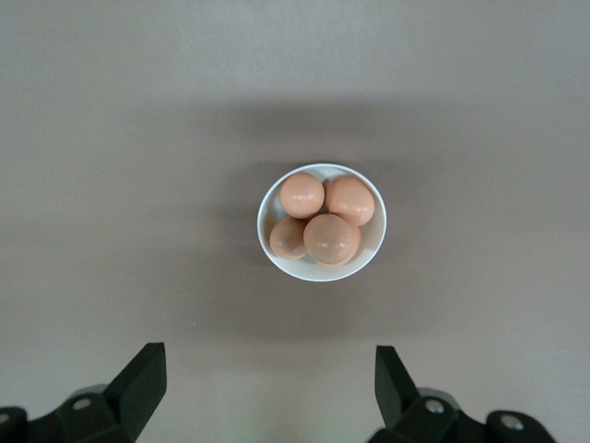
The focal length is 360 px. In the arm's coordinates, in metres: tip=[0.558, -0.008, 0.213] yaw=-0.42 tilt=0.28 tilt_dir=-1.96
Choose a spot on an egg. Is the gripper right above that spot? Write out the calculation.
Egg: pixel (301, 194)
Where the gripper would land: (281, 207)
Offset right in the picture: about 0.018 m
Offset up in the picture: about 0.020 m
Picture right, in the arm's axes = (cos(yaw), sin(yaw)) = (cos(-0.42), sin(-0.42)) = (0.913, -0.408)
Picture up, in the arm's axes = (-sin(yaw), cos(yaw)) = (0.408, 0.913)
Move = offset right * picture right + offset up * picture up = 0.018 * (0.913, -0.408) + 0.020 * (0.408, 0.913) = (0.025, 0.011) m
Target = tip + move = (0.558, -0.008) + (0.025, 0.011) = (0.583, 0.003) m
Length of the move = sqrt(0.025^2 + 0.011^2) = 0.027 m
Lined up (within 0.02 m)? 0.027 >= 0.02, so no
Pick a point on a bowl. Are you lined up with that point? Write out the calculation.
Bowl: pixel (304, 268)
Where the gripper would land: (281, 207)
Offset right in the picture: about 0.021 m
Offset up in the picture: about -0.063 m
Picture right, in the arm's axes = (cos(yaw), sin(yaw)) = (cos(-0.42), sin(-0.42)) = (0.913, -0.408)
Picture up, in the arm's axes = (-sin(yaw), cos(yaw)) = (0.408, 0.913)
Move = offset right * picture right + offset up * picture up = 0.021 * (0.913, -0.408) + (-0.063) * (0.408, 0.913) = (-0.007, -0.066) m
Target = tip + move = (0.558, -0.008) + (-0.007, -0.066) = (0.551, -0.074) m
Length of the move = sqrt((-0.007)^2 + (-0.066)^2) = 0.066 m
Lined up (within 0.02 m)? 0.066 >= 0.02, so no
